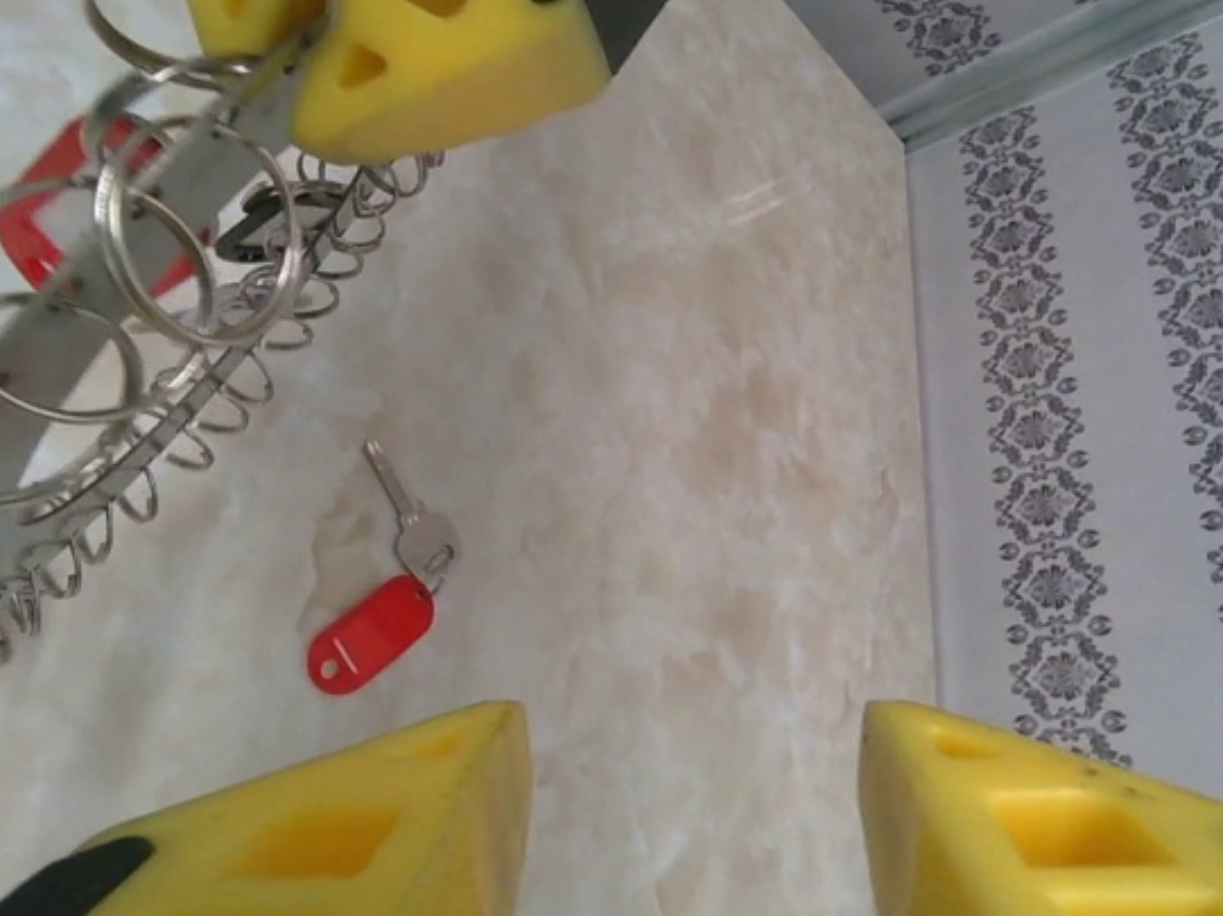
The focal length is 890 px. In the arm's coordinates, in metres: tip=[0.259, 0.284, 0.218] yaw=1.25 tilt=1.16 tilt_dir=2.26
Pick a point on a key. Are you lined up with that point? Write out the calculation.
Key: at (394, 593)
Where the gripper would land, going straight down: (25, 794)
Error right in the picture ~ 0.087 m
Error up in the picture ~ 0.064 m
Picture right, in the arm's axes = (cos(yaw), sin(yaw)) = (cos(1.25), sin(1.25)) = (0.315, 0.949)
Picture up, in the arm's axes = (-sin(yaw), cos(yaw)) = (-0.949, 0.315)
Move = error right * picture right + error up * picture up = 0.087 * (0.315, 0.949) + 0.064 * (-0.949, 0.315) = (-0.033, 0.103) m
New position = tip + move = (0.259, 0.284) + (-0.033, 0.103) = (0.226, 0.387) m
Length of the move = sqrt((-0.033)**2 + 0.103**2) = 0.108 m
Lined up (within 0.02 m)? 0.108 >= 0.02, so no
